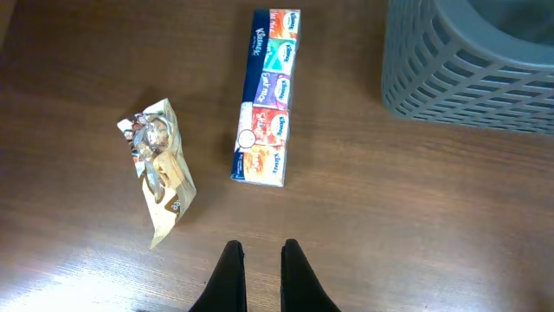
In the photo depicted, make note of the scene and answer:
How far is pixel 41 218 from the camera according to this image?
461 millimetres

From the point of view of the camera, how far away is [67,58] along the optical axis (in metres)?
0.503

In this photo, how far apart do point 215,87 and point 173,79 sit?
7.7 cm

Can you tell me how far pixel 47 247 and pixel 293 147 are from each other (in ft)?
1.423

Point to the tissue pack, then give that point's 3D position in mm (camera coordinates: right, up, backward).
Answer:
[269,95], at (-11, 89, -410)

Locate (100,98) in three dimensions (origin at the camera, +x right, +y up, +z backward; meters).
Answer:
(-0.309, 0.102, -0.488)

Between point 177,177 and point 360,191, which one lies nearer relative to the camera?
point 177,177

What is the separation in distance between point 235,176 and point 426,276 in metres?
0.321

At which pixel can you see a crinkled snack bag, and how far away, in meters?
(159, 169), 0.405 meters

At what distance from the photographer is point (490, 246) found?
418mm

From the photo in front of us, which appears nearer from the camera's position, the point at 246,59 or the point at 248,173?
the point at 248,173

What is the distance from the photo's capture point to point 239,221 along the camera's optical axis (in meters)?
0.443

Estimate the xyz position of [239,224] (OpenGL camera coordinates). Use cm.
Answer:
(-6.0, -10.7, -44.3)

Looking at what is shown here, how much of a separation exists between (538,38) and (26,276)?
0.895m

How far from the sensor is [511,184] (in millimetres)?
429

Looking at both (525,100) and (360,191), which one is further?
(360,191)

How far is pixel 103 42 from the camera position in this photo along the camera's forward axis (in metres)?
0.504

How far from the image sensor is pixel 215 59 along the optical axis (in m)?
0.487

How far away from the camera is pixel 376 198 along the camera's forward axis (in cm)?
43.7
